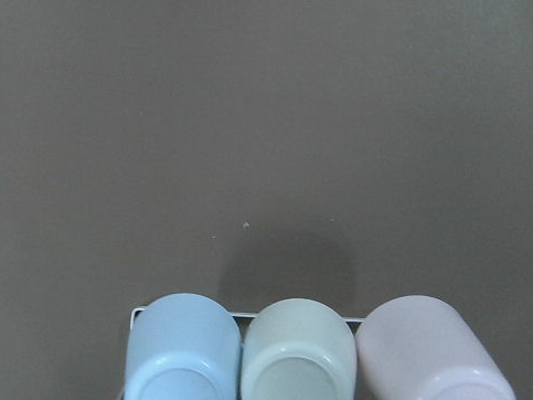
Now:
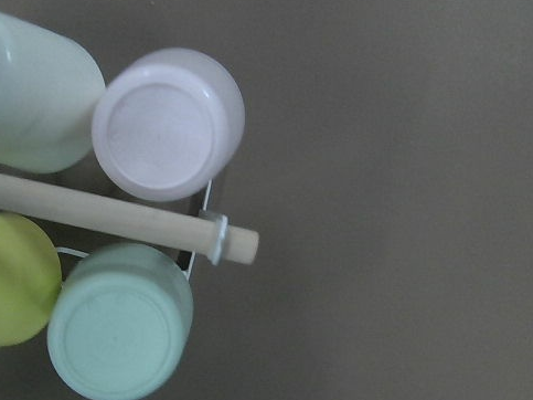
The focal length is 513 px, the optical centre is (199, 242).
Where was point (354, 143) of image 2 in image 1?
[524, 305]
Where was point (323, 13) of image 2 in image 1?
[478, 201]
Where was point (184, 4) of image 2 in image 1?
[360, 217]
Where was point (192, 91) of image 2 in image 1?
[489, 384]
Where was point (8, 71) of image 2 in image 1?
[343, 391]
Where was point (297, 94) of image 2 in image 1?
[467, 273]
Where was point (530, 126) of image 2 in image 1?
out of view
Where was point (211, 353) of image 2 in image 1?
out of view
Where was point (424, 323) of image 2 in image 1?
out of view
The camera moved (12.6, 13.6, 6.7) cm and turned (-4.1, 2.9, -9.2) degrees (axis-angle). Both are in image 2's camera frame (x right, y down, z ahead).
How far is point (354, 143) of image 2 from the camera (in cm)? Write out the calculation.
In image 1: (524, 305)
Lens distortion: small
Corrected for the turn = (524, 305) rotated by (4.1, -2.9, 9.2) degrees = (475, 314)
Disparity in y = 314 − 143 = 171 px
Pixels from centre = 314 − 242 = 72 px
Depth = (focal length × move down − pixels from centre × move ahead) / disparity = (513 × 13.6 − 72 × 6.7) / 171 = (6976.8 − 482.4) / 171 = 6494.4 / 171 = 38.0 cm
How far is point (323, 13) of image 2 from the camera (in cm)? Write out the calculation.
In image 1: (478, 201)
Lens distortion: small
Corrected for the turn = (478, 201) rotated by (4.1, -2.9, 9.2) degrees = (452, 208)
Disparity in y = 208 − 13 = 195 px
Pixels from centre = 208 − 242 = -34 px
Depth = (focal length × move down − pixels from centre × move ahead) / disparity = (513 × 13.6 − (-34) × 6.7) / 195 = (6976.8 − (-227.8)) / 195 = 7204.6 / 195 = 36.9 cm
